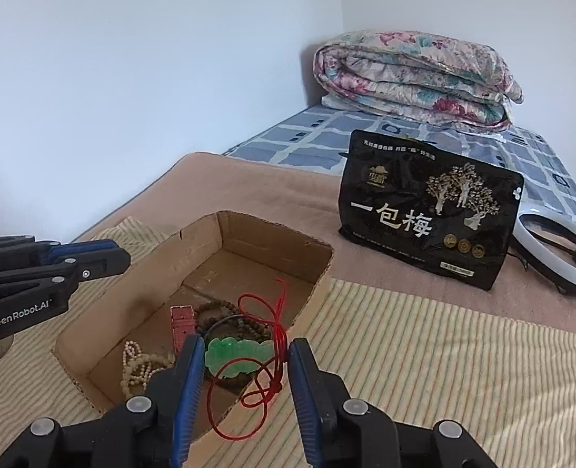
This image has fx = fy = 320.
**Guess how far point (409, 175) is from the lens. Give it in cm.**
38.5

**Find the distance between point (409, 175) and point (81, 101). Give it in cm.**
51.2

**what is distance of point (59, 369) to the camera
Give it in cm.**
26.5

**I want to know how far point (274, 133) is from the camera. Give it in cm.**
91.6

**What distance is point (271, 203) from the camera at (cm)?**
53.9

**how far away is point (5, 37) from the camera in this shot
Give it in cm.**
26.1

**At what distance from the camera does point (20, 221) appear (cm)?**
37.7

